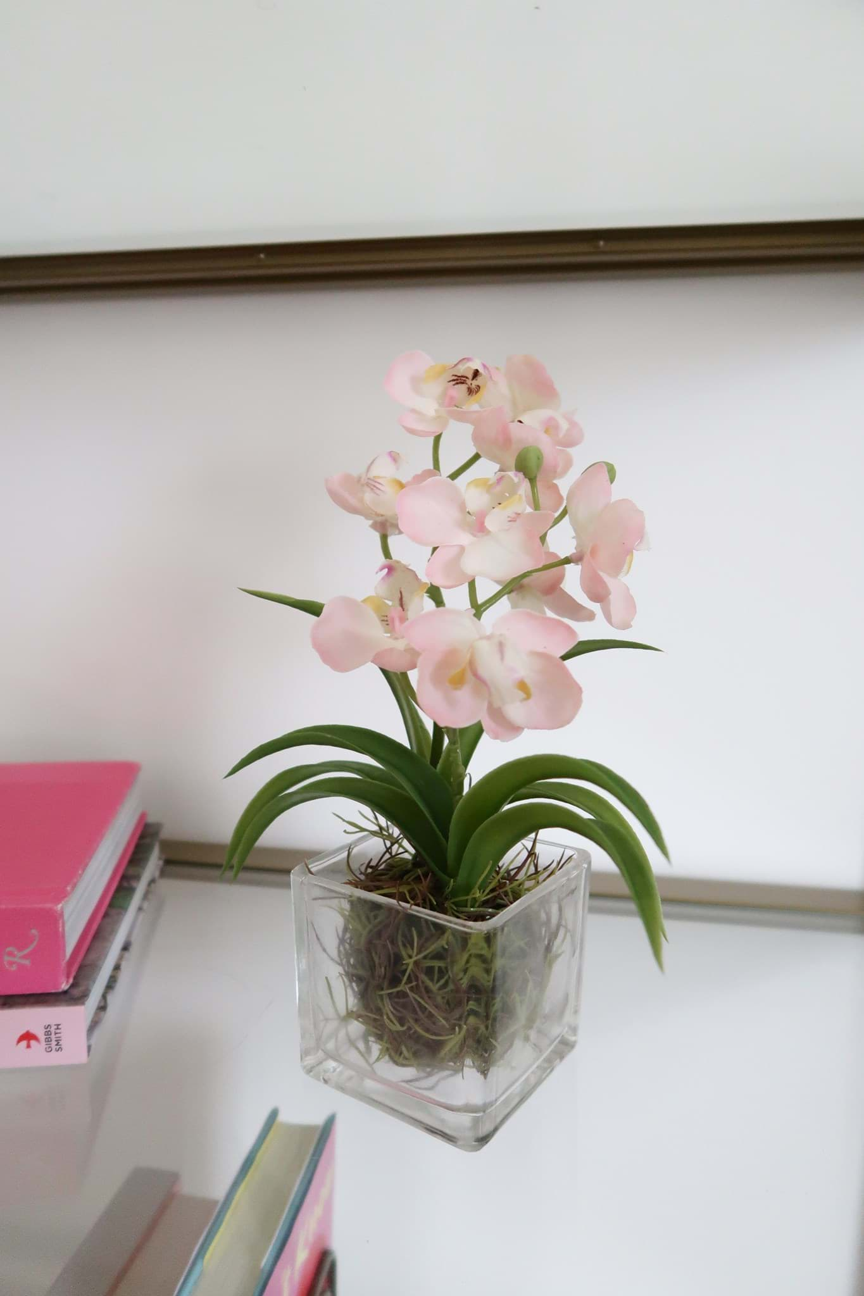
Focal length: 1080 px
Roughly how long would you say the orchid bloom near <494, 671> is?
6.4 cm

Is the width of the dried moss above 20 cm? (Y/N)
N

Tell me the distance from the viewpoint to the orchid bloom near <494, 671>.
37.3 cm

